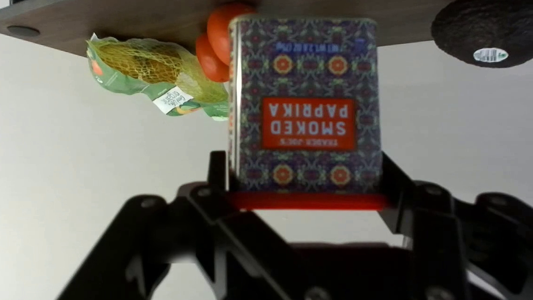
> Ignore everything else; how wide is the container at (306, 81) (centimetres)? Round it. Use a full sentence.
A gripper closing on the container at (306, 81) needs an opening of about 6 centimetres.
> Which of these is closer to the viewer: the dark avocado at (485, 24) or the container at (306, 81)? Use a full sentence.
Between the dark avocado at (485, 24) and the container at (306, 81), the one that comes first in depth is the container.
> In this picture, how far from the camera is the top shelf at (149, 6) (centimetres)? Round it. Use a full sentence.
Measured from the camera, the top shelf at (149, 6) is 34 centimetres away.
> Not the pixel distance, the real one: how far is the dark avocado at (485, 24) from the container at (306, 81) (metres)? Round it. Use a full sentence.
The real-world distance between the dark avocado at (485, 24) and the container at (306, 81) is approximately 0.24 metres.
